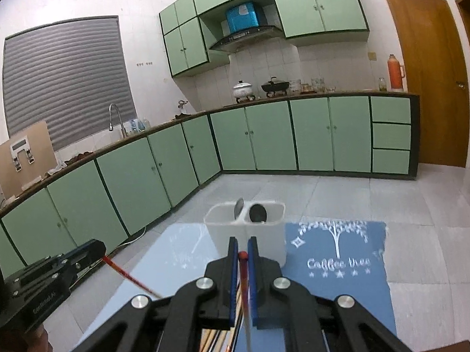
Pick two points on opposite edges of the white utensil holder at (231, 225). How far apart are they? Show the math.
Real size ≈ 14.2 cm
Edges: (210, 235), (284, 233)
Apparent size = √((284 - 210)² + (235 - 233)²) = 74 px
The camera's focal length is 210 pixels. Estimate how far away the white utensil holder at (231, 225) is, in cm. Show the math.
Distance = focal length × real size / apparent size = 210 × 14.2 / 74 = 40.3 cm
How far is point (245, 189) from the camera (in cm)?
199.1
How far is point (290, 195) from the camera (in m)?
1.705
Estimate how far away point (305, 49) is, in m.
1.798
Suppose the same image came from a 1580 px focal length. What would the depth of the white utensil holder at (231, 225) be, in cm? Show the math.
Distance = focal length × real size / apparent size = 1580 × 14.2 / 74 = 303.2 cm
